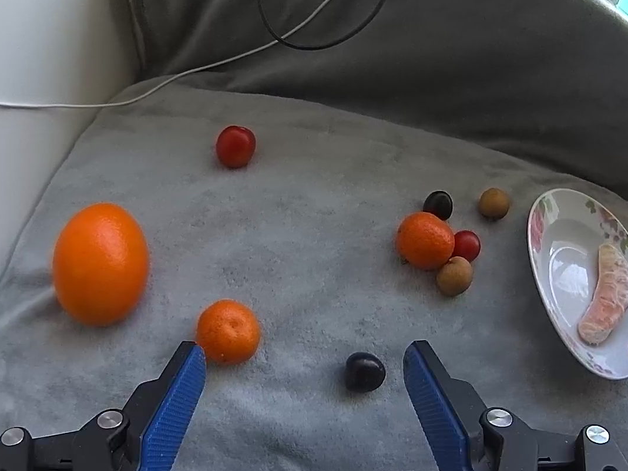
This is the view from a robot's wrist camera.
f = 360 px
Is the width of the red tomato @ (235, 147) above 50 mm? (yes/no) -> No
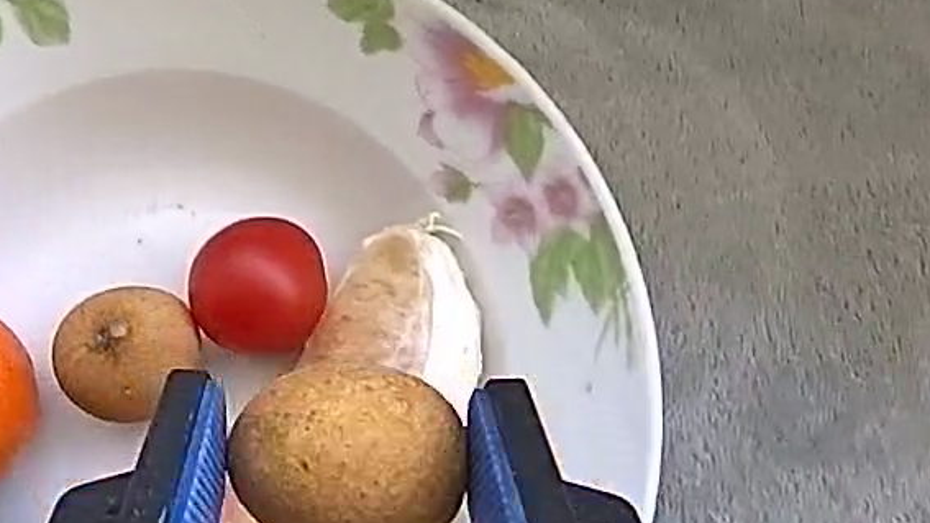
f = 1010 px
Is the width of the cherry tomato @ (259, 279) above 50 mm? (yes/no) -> No
